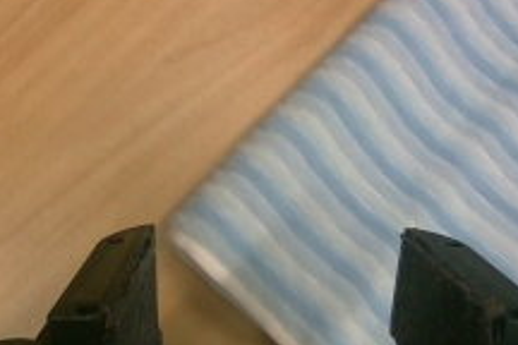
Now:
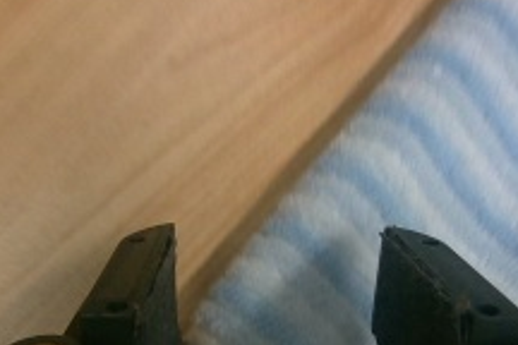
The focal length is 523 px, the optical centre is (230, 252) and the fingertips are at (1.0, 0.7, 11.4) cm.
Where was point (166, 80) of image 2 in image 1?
[162, 71]
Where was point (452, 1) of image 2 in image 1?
out of view
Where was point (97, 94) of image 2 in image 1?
[113, 80]
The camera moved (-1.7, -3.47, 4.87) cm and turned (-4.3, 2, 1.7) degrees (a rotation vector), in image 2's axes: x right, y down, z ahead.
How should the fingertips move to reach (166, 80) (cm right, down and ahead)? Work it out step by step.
Match in image 1: (162, 71)
Lens distortion: small
With the camera's turn undone = (162, 71) rotated by (4.3, -2, -1.7) degrees = (135, 27)
Shift in y = 27 - 80 = -53 px
Pixels from centre = 27 - 252 = -225 px
Depth = (focal length * move down - pixels from centre * move ahead) / shift = (523 * (-3.47) - (-225) * 4.87) / (-53) = (-1814.81 - (-1095.75)) / (-53) = -719.06 / (-53) = 13.6 cm
Right of the camera = (x - centre x) * depth / focal length = (166 - 230) * 13.6 / 523 = -1.7 cm
Down from the camera = (y - centre y) * depth / focal length = (80 - 252) * 13.6 / 523 = -4.5 cm
From the fingertips = (right, down, depth) - fingertips = (-1.7, -4.5, 13.6) - (1.0, 0.7, 11.4) = (-2.7, -5.2, 2.2) cm
Would the fingertips close on that exact spot? no
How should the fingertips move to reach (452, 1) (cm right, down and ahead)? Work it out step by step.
Match in image 1: out of view, so can't triangulate
Estimated depth ≈ 14.3 cm
Right of the camera = (x - centre x) * depth / focal length = (452 - 230) * 14.3 / 523 = 6.1 cm
Down from the camera = (y - centre y) * depth / focal length = (1 - 252) * 14.3 / 523 = -6.9 cm
From the fingertips = (right, down, depth) - fingertips = (6.1, -6.9, 14.3) - (1.0, 0.7, 11.4) = (5.1, -7.6, 2.9) cm
Would the fingertips close on that exact spot? no
